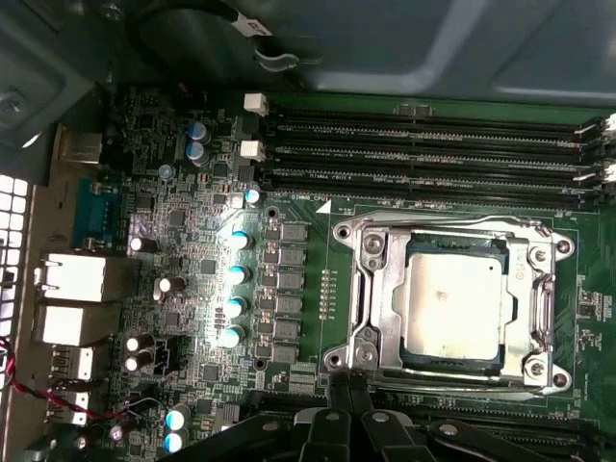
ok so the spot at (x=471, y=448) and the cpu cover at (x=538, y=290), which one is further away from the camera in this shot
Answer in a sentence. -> The cpu cover at (x=538, y=290) lies farther out.
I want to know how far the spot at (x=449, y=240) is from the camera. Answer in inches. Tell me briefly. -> 6.5 inches from the camera.
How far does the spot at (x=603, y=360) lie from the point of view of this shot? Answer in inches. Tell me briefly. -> About 6.2 inches.
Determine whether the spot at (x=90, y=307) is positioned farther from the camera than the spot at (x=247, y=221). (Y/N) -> N
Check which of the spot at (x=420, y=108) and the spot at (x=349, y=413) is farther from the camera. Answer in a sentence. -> The spot at (x=420, y=108) is the more distant one.
